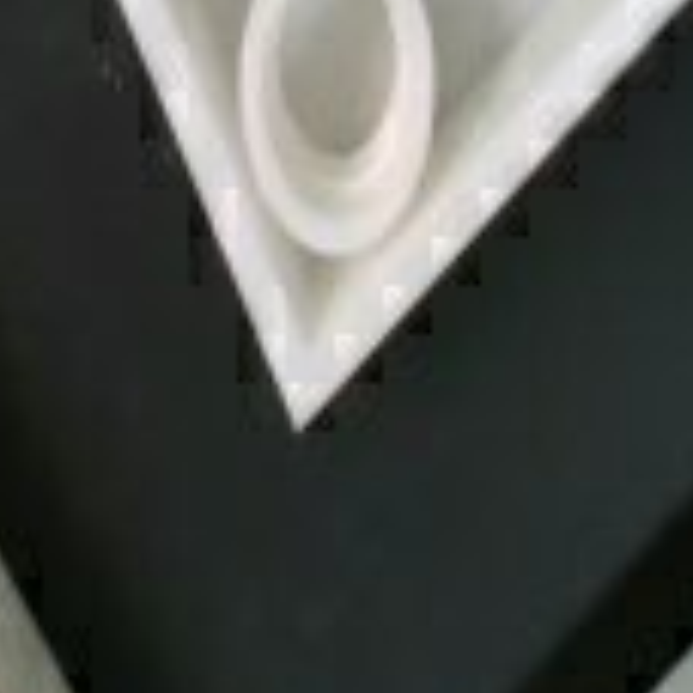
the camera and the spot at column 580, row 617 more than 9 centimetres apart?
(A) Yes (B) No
A
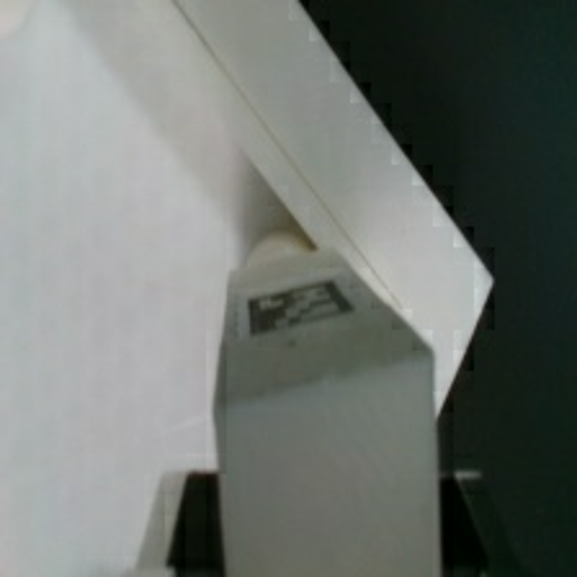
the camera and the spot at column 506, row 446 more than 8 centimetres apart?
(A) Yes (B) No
A
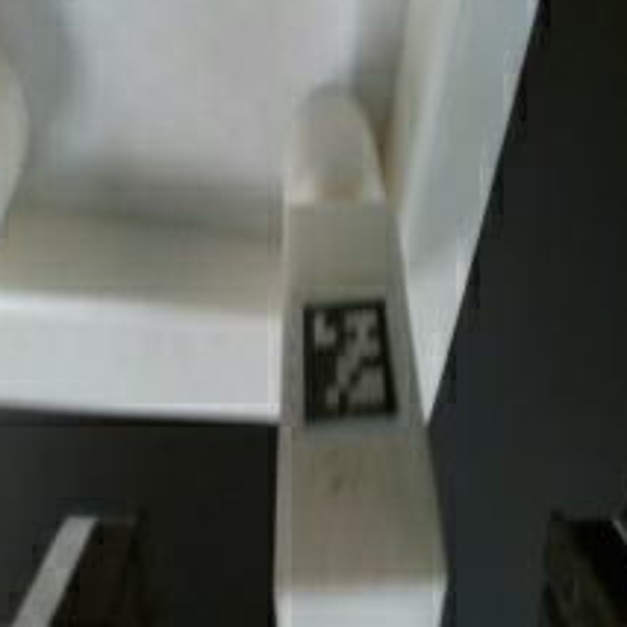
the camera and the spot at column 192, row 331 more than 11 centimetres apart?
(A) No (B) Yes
B
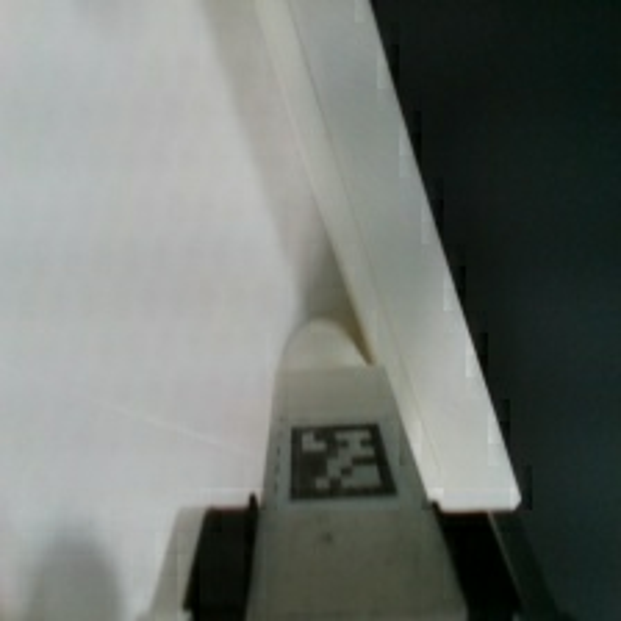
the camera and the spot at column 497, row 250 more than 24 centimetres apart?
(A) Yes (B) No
B
